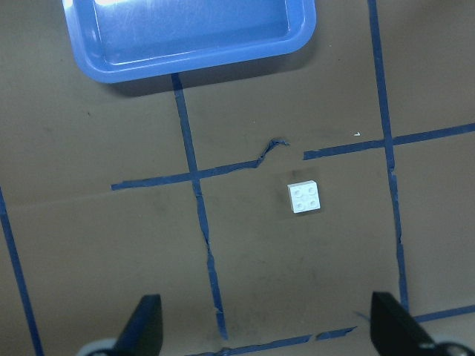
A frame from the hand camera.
[request] Which way should I slide the picture under the crop box to centre the blue tray located at (124,40), right or left?
[reply] right
[request] From the point of view of a person staring straight into this camera, is the blue tray located at (124,40) toward their left or right?
[reply] right
